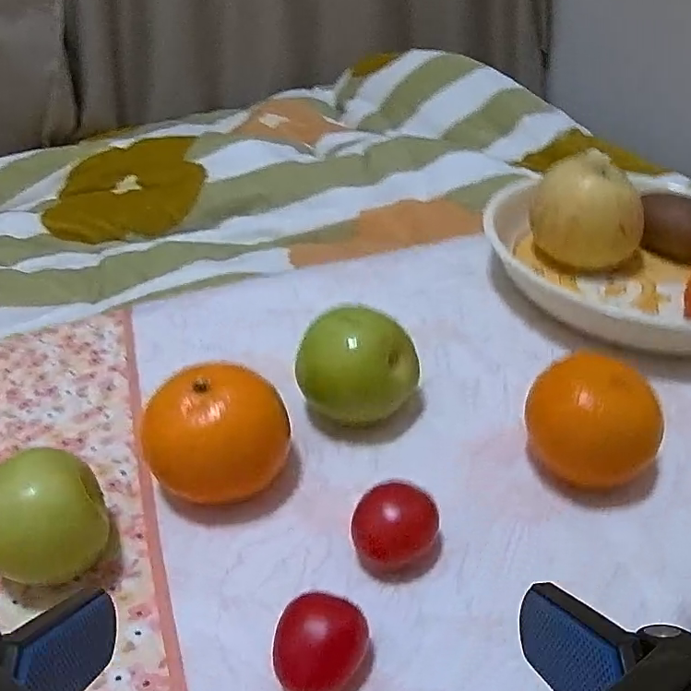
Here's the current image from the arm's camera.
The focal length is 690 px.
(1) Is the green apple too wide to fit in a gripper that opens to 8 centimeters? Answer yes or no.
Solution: No.
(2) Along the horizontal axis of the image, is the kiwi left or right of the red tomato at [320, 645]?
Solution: Right.
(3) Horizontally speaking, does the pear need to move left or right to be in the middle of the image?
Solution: Left.
